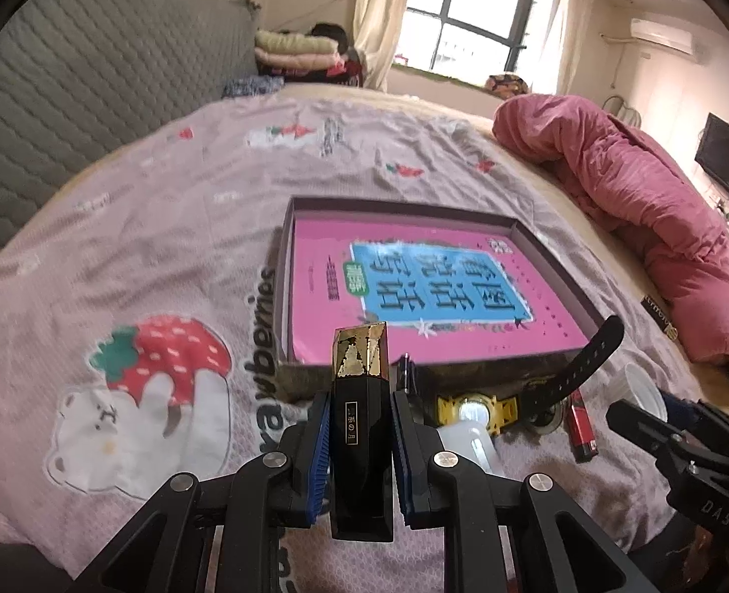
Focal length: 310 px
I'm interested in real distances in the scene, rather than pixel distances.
distance from the spot at pixel (x=265, y=421) to the spot at pixel (x=505, y=517): 14.5 cm
the spot at pixel (x=279, y=178) depth value: 42.1 cm
3D dist the spot at pixel (x=279, y=178) to the spot at pixel (x=252, y=209): 10.3 cm
the spot at pixel (x=505, y=517) distance from lens: 6.0 cm
